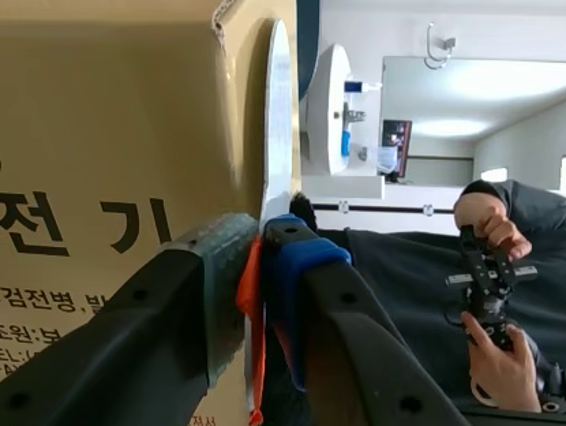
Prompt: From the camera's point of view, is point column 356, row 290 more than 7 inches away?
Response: Nope

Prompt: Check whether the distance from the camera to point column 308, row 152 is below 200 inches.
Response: Yep

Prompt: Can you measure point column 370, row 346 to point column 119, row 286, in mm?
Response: Estimated: 81 millimetres.

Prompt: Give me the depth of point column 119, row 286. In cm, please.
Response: 13.6 centimetres from the camera.

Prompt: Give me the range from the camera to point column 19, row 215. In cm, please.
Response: About 12.7 centimetres from the camera.

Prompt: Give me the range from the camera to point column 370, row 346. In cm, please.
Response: Roughly 7.5 centimetres from the viewpoint.

